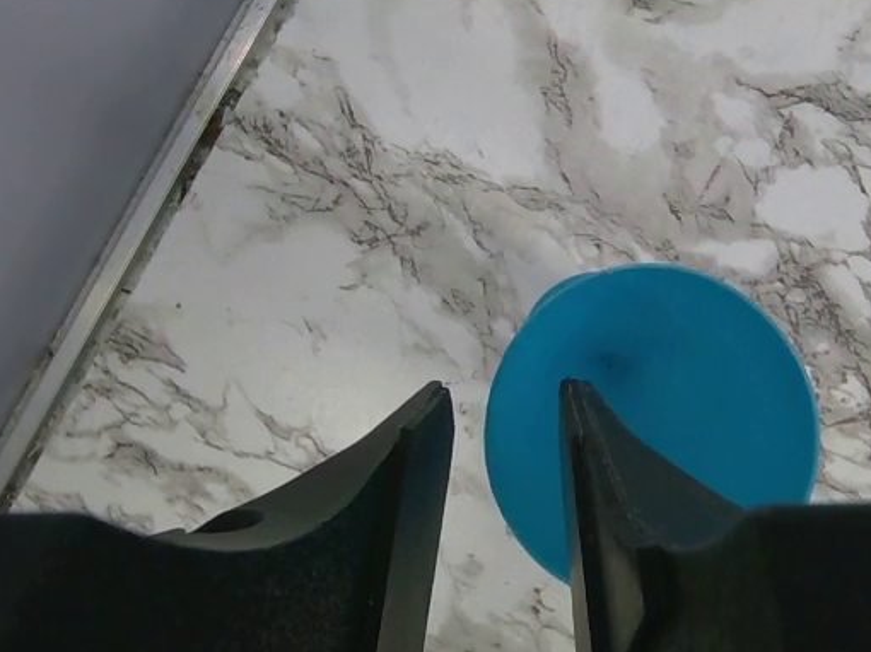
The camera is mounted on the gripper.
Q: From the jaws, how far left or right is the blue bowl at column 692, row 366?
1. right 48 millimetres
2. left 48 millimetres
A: 1
